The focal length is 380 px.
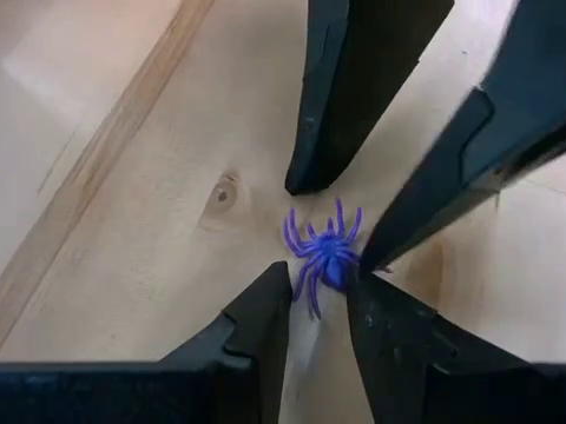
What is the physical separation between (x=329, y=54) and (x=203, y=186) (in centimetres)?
4.7

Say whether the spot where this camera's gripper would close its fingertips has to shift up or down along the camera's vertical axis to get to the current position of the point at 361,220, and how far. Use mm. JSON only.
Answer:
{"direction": "up", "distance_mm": 18}

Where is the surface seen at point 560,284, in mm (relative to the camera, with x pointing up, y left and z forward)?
(-20, -77, 104)

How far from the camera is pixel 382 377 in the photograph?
0.078 m

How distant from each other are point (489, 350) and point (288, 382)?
47 millimetres

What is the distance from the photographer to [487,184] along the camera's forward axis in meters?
0.074

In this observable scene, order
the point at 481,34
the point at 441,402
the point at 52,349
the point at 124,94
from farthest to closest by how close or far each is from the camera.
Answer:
the point at 481,34 → the point at 124,94 → the point at 52,349 → the point at 441,402

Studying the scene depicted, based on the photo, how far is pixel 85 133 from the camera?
4.19 inches

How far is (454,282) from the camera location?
102 millimetres

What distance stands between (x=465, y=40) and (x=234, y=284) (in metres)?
0.114

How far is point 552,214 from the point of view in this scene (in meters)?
0.111

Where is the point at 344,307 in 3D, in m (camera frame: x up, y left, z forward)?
(-0.025, -0.016, 0.098)

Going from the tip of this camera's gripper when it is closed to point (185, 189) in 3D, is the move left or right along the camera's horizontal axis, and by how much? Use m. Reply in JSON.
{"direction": "left", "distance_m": 0.037}

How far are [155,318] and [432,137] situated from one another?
0.095 m

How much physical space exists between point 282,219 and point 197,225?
22mm

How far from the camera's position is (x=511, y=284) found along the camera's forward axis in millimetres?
103

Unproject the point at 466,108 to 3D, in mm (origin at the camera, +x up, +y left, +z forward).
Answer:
(19, -33, 69)

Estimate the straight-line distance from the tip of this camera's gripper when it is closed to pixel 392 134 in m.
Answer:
0.050

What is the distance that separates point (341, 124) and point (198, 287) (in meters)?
0.057

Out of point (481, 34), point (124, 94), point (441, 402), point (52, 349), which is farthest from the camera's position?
point (481, 34)

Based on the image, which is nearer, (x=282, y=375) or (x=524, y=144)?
(x=524, y=144)

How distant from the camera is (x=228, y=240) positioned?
99 millimetres

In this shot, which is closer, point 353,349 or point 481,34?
point 353,349

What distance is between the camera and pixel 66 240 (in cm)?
9.6

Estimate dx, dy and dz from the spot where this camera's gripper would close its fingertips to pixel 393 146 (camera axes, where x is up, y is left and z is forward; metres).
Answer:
(0.040, -0.023, 0.006)

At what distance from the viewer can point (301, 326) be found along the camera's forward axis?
95 mm

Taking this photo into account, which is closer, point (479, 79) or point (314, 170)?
point (314, 170)
